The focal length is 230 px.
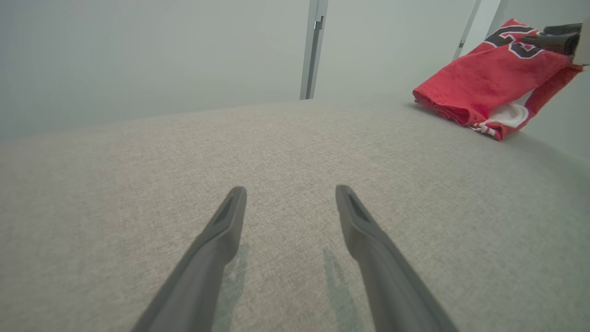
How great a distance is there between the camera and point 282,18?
59.2 cm

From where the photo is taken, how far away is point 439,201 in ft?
0.57

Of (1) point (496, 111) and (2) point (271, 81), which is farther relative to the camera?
(2) point (271, 81)

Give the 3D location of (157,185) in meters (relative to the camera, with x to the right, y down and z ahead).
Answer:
(-0.095, 0.006, 0.154)

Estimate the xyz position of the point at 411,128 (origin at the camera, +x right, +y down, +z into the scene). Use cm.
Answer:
(15.6, -6.6, 30.3)

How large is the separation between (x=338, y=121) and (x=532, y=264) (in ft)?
0.73

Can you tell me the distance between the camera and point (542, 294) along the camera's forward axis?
12.3 cm

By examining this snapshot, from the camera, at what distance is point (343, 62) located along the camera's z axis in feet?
2.58

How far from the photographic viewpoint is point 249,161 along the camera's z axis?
7.44 inches

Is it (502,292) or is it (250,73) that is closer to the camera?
(502,292)

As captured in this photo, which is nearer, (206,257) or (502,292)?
(206,257)

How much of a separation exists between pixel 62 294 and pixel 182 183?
0.08 m

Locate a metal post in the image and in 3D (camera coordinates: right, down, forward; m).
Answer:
(313, 45), at (0.054, -0.405, 0.689)

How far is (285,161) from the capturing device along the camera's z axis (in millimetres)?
194

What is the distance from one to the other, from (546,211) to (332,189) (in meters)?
0.20

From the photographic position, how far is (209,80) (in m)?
0.57

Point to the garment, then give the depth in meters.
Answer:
[480,87], 0.363 meters

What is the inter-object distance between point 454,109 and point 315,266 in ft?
1.22

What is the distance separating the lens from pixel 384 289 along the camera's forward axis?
0.06m
